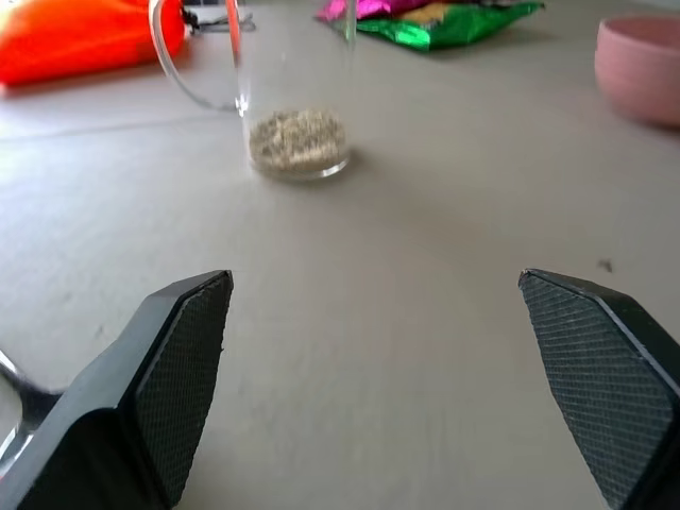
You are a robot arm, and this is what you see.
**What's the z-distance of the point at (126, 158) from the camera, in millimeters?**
~259 millimeters

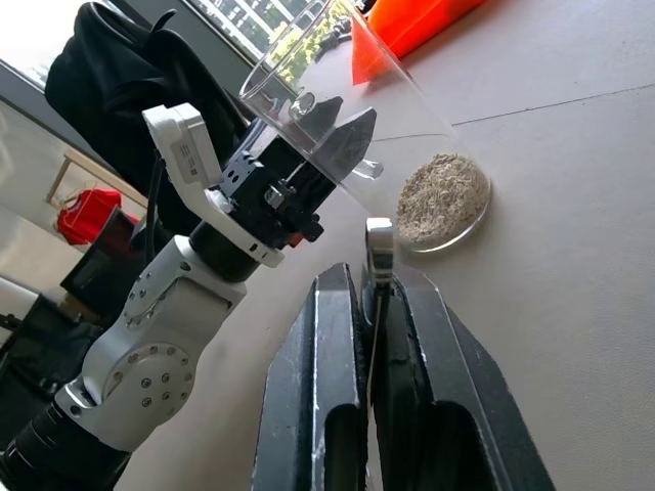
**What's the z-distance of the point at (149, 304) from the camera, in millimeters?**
~236 millimeters

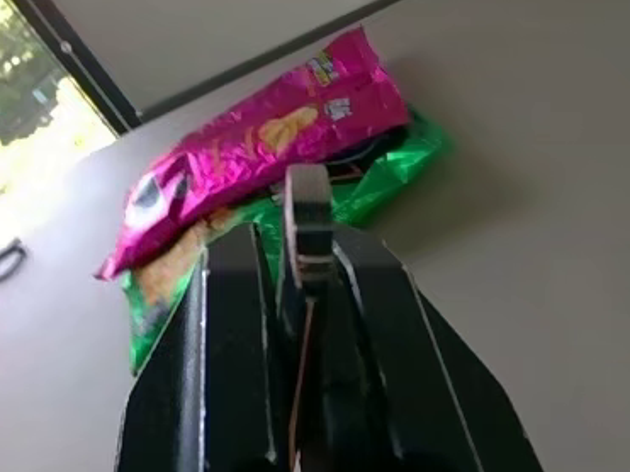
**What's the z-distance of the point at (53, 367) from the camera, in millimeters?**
~410 millimeters

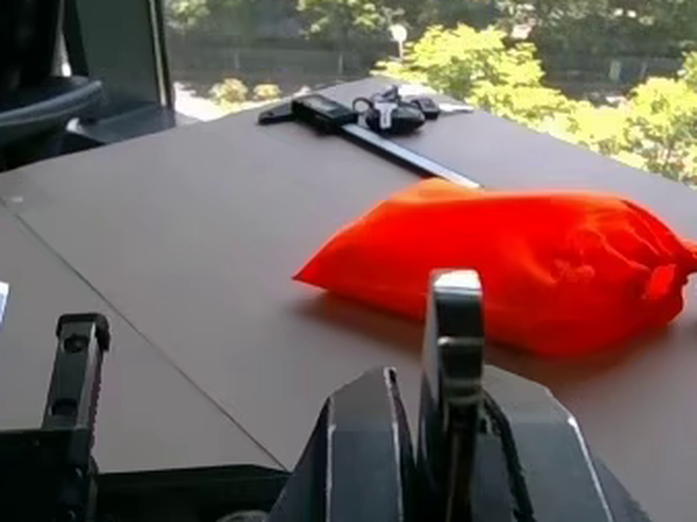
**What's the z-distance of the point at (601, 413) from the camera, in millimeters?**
~379 millimeters

